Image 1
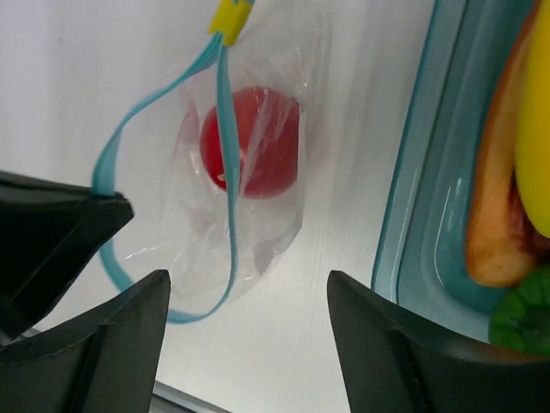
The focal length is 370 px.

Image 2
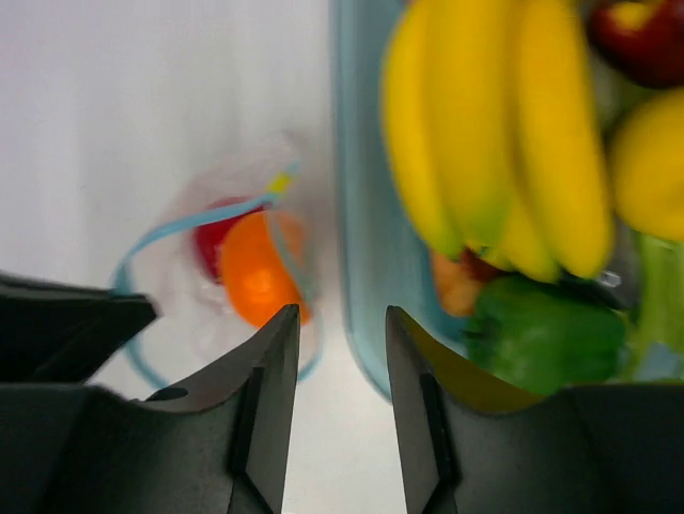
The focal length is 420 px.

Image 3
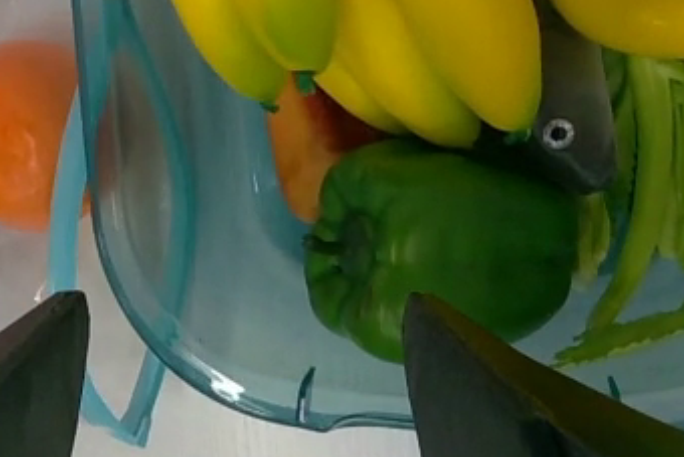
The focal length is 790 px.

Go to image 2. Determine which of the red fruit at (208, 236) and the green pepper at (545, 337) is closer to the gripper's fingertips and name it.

green pepper

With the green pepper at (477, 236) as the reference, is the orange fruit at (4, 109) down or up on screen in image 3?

up

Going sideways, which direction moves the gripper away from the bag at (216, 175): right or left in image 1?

right

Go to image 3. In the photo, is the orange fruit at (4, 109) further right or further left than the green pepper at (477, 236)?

left

